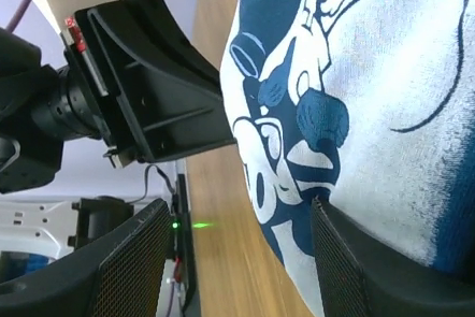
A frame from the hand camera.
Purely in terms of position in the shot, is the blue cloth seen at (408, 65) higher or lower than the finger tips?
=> higher
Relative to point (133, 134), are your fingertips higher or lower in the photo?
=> lower
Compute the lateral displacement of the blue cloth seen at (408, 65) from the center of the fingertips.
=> right 4.3 centimeters
